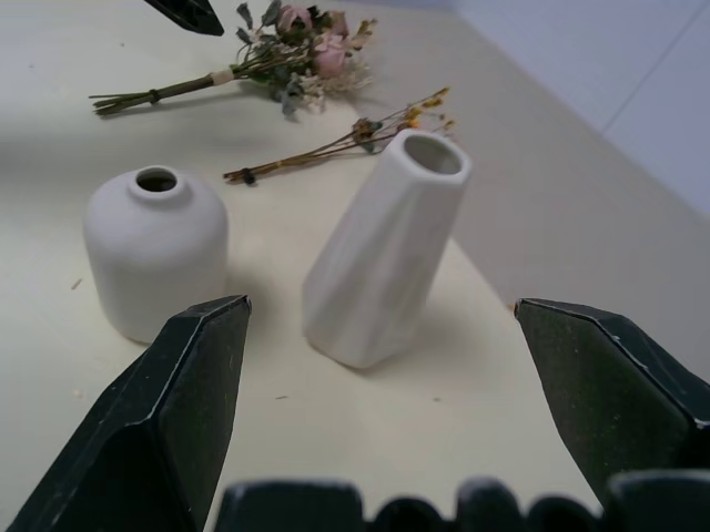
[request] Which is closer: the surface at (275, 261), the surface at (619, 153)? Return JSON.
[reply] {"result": "surface at (275, 261)"}
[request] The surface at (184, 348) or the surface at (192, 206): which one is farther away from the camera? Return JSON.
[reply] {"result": "surface at (192, 206)"}
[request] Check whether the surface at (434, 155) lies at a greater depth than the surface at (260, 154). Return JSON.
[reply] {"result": false}
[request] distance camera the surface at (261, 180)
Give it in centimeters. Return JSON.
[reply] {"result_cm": 38.3}
